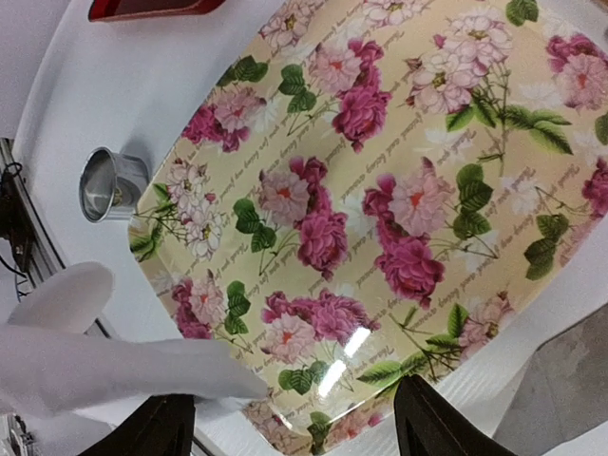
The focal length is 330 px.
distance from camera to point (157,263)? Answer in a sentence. Looking through the camera, point (157,263) is about 23.0 cm away.
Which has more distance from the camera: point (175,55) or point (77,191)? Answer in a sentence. Of point (77,191) and point (175,55), the more remote from the camera is point (77,191).
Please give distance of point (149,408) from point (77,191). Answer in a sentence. Between point (149,408) and point (77,191), the distance is 31.8 cm.
